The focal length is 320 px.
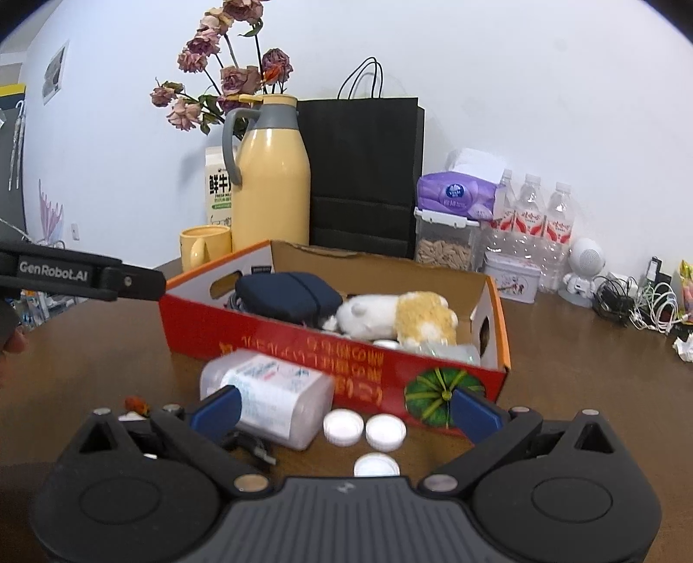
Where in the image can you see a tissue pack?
(459,195)

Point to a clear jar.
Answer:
(446, 243)

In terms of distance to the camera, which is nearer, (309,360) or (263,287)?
(309,360)

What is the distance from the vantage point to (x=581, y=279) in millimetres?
525

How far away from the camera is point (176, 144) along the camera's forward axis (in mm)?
783

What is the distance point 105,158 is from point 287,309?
4.182 ft

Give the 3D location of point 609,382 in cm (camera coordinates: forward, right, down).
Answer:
(29.6, 32.7, 8.7)

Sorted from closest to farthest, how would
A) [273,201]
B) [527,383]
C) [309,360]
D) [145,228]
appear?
[309,360] → [527,383] → [273,201] → [145,228]

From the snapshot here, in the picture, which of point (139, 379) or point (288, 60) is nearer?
point (139, 379)

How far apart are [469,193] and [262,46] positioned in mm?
647

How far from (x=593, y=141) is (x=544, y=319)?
0.408m

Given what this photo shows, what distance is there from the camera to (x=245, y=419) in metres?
0.202

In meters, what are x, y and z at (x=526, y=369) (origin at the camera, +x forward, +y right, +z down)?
(0.323, 0.204, 0.065)

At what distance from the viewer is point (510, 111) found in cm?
49.2

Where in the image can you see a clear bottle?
(268,392)

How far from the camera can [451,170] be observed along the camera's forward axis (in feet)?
1.706

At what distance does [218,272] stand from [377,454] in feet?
0.938

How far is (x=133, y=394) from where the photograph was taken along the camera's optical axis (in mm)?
246

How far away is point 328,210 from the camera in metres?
0.600

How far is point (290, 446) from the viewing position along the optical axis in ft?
0.662

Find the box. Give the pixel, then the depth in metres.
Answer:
[346, 351], 0.231 metres
